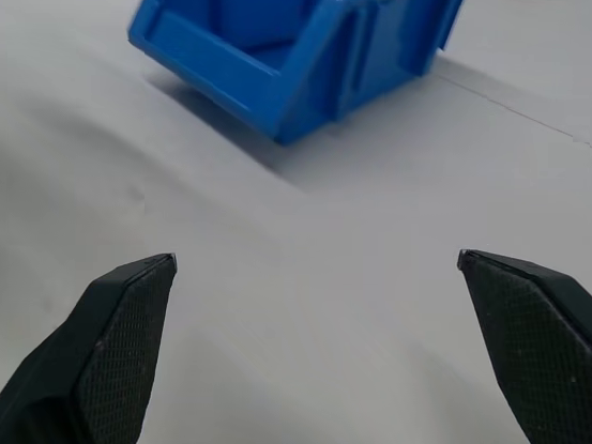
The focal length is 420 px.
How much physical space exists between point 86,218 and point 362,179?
0.445 feet

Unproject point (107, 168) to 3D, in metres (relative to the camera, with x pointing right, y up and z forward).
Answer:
(-0.094, 0.027, 0.206)

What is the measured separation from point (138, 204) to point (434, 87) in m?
0.22

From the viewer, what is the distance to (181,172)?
0.21 meters

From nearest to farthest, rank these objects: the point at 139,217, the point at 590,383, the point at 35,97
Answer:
the point at 590,383
the point at 139,217
the point at 35,97

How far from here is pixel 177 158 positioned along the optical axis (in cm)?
21.8

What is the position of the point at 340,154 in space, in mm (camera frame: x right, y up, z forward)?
(25, 37, 236)

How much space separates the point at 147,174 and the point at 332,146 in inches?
4.01

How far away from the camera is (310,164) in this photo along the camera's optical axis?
22.7 cm

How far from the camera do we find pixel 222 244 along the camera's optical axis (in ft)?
0.60

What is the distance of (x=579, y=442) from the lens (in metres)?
0.06

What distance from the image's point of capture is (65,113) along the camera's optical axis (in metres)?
0.23

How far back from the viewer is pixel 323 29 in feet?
0.62

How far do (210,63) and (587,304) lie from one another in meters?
0.19

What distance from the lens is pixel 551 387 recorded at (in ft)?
0.23

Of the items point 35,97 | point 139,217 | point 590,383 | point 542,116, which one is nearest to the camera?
point 590,383

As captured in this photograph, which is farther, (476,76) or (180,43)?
(476,76)

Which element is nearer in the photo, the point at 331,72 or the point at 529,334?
the point at 529,334

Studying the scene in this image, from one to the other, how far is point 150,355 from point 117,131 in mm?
177

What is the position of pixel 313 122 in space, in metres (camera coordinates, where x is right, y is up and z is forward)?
(0.009, 0.055, 0.238)

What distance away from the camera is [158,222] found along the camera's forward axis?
18.7 cm

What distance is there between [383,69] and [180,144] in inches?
5.25

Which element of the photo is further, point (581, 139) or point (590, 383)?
point (581, 139)
